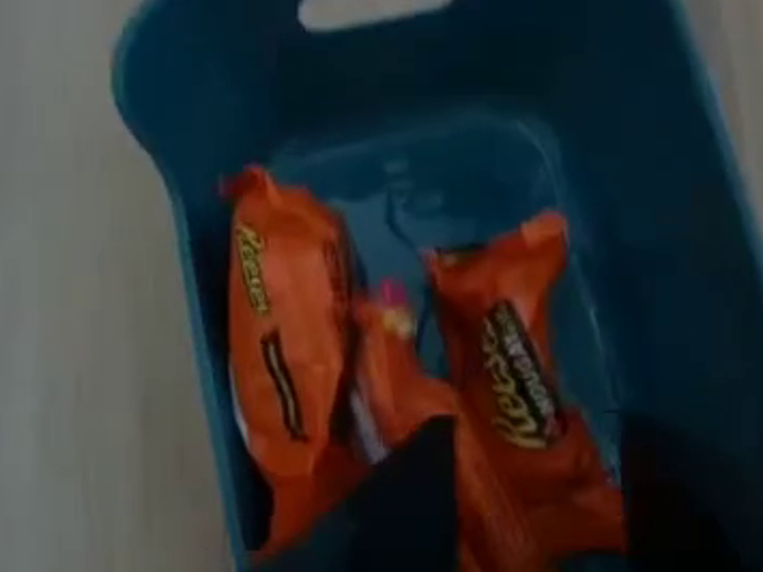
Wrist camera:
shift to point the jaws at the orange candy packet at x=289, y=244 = left 0.04 m, up 0.02 m
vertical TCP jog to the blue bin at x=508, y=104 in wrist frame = up 0.05 m
